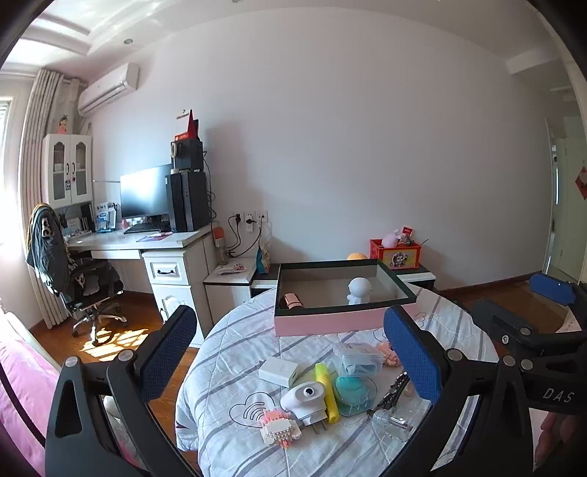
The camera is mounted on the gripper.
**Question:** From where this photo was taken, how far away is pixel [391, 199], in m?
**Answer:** The camera is 1.505 m from pixel [391, 199].

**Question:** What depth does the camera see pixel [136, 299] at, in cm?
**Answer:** It's about 182.9 cm away.

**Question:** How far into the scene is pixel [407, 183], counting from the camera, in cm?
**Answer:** Around 146.9 cm.

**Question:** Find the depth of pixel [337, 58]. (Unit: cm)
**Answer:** 127.1 cm.

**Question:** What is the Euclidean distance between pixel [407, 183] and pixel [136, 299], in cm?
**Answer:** About 261.5 cm, straight-line.

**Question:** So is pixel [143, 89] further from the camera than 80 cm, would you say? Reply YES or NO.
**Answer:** YES.

